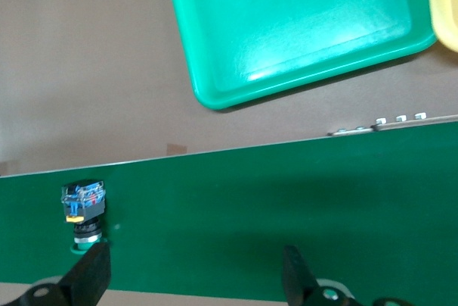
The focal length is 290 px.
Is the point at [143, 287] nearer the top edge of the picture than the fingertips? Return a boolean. False.
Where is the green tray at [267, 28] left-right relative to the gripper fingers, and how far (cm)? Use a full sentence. Measured left/right from the fingertips, the green tray at [267, 28] sits 6.8 cm to the right.
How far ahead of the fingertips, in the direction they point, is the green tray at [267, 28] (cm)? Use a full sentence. The approach-axis offset between the TCP and the green tray at [267, 28] is 18.8 cm.
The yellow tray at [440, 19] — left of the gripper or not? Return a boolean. false
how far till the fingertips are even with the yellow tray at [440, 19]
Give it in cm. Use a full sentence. The yellow tray at [440, 19] lies ahead of the gripper tips, along the gripper axis, by 10.5 cm.
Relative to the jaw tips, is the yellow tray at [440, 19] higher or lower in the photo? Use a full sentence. The yellow tray at [440, 19] is higher in the photo.
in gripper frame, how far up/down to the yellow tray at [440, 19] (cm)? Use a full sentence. The up/down move of the end effector in its own frame that lines it up with the yellow tray at [440, 19] is 15.8 cm up.
